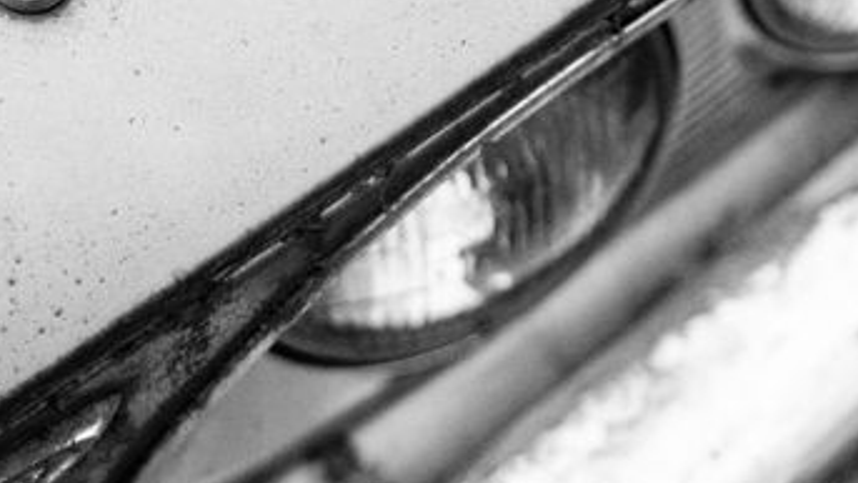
> How much is the distance from the headlight lens at pixel [494, 221] to the point at [56, 201]?
0.18 metres.
> So how far away from us is the headlight lens at pixel [494, 221] in this picture?
0.89 metres.
> Which one's nearer, the point at [819, 404] or the point at [56, 201]?
The point at [56, 201].
> The point at [494, 88] from the point at [819, 404], distance?
0.24 metres.
> Compute the depth of the point at [494, 88] in camera coordinates.
0.81 metres.
